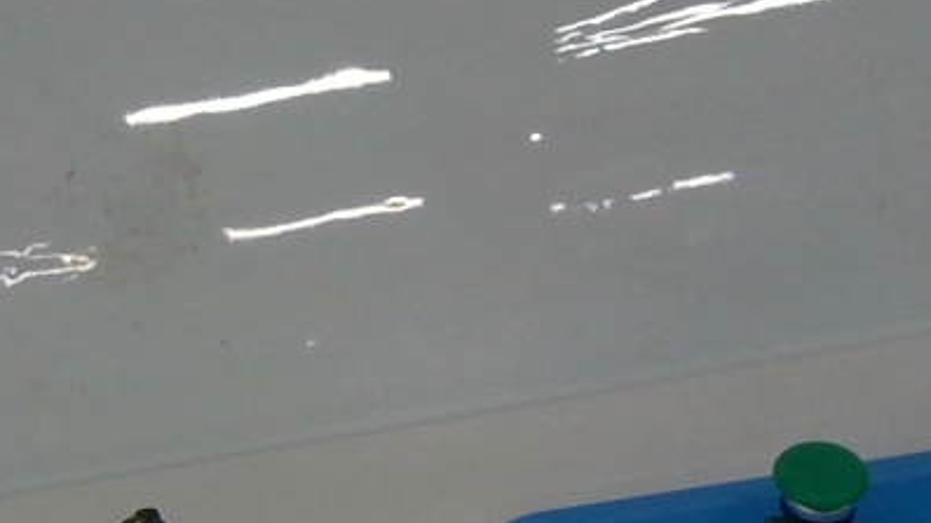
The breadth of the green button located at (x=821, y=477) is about 37mm.
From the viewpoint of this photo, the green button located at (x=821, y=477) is 390mm away.
